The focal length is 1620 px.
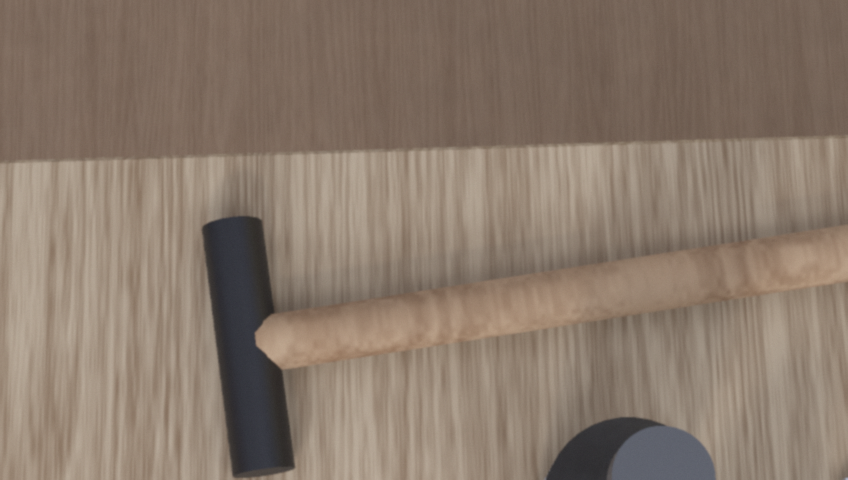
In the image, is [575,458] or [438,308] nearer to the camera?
[575,458]

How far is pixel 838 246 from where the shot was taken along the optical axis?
2.273ft

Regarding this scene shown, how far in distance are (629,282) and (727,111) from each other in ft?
3.208

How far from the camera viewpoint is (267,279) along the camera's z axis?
2.308ft

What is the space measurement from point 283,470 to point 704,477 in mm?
266

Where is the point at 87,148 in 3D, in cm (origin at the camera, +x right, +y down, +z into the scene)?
(-34.1, -9.3, 163.8)

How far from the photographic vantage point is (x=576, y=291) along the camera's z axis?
69.1 centimetres

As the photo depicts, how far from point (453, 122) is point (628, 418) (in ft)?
3.575

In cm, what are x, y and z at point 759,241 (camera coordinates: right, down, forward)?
(14.5, 0.1, 69.9)

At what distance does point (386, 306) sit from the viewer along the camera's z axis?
692mm

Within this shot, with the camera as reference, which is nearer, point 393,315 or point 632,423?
point 632,423

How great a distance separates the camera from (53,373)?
2.339 feet

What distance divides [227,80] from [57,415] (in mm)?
975

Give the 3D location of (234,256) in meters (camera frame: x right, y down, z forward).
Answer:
(-0.082, 0.007, 0.697)

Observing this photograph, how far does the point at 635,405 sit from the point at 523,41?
99.1 cm

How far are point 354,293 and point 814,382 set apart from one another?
8.08 inches

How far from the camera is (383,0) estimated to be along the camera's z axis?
1.670 meters

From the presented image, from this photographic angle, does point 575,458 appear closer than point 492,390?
Yes

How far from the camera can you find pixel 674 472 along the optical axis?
468mm

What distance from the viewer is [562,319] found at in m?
0.694

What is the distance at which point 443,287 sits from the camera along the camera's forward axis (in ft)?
2.301
